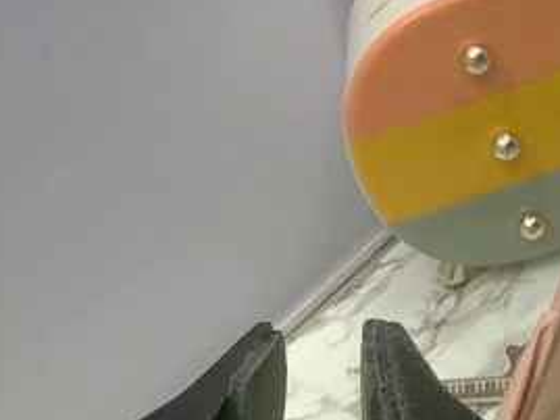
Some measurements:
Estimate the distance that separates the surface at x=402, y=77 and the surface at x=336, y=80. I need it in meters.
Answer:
~0.182 m
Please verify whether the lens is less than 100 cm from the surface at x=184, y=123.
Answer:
yes
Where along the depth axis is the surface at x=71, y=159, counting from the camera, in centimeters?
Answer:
~64.1 cm
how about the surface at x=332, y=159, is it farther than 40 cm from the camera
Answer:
yes
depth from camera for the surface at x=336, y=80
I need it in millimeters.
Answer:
~762 mm
